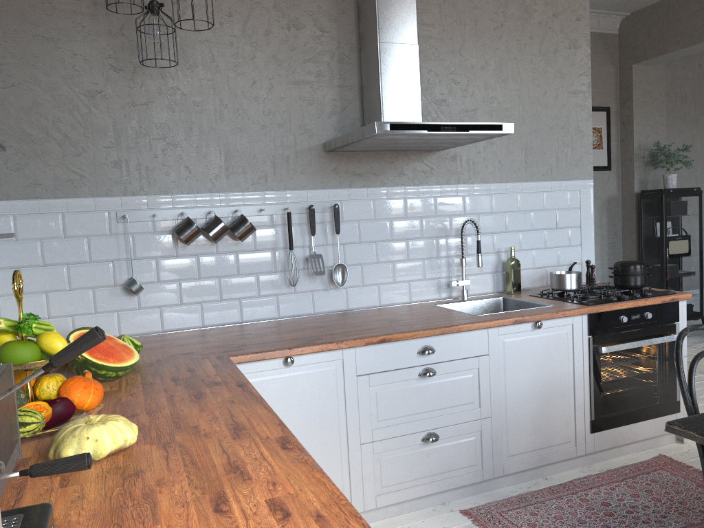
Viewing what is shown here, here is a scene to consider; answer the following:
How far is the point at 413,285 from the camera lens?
347 centimetres

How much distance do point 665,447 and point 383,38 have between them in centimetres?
268

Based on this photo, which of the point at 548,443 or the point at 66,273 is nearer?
the point at 66,273

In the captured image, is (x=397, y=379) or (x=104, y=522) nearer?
(x=104, y=522)

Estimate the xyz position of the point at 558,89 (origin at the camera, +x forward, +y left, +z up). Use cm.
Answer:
(383, -114, 110)

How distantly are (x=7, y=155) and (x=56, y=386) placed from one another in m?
1.51

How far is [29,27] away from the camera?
2701 mm

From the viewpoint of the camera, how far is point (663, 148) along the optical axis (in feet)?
20.1

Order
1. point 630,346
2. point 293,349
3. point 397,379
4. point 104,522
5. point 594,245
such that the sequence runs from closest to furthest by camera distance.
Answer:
point 104,522 → point 293,349 → point 397,379 → point 630,346 → point 594,245

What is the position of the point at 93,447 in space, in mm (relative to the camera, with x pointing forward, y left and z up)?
(1328, 622, -401)

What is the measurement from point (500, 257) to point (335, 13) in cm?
167

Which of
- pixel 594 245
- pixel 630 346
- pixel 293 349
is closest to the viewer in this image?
pixel 293 349

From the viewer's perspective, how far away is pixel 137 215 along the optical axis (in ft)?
9.41

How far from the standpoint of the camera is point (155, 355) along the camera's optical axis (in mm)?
2449

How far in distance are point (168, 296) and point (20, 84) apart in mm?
1138

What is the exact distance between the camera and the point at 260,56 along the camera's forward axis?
122 inches

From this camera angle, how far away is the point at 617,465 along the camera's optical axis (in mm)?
3175

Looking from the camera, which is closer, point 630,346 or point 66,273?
point 66,273

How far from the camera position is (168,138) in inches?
116

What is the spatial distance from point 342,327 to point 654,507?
1.61 m

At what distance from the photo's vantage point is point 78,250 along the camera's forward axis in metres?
2.79

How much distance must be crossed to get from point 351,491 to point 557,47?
290 centimetres

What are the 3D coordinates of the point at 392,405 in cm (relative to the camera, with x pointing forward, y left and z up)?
(268, -6, -62)
